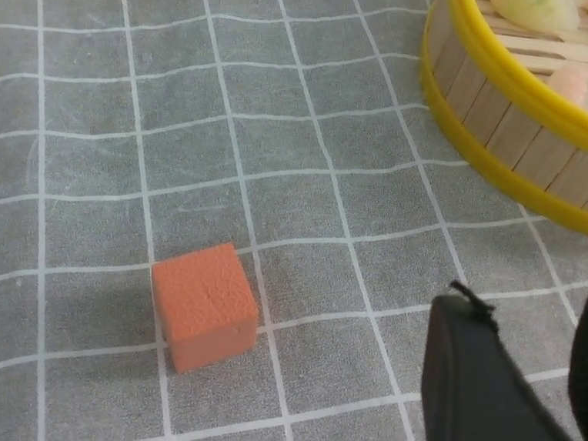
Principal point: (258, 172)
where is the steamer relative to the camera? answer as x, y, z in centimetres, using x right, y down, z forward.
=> [11.5, -4.4, 33.0]
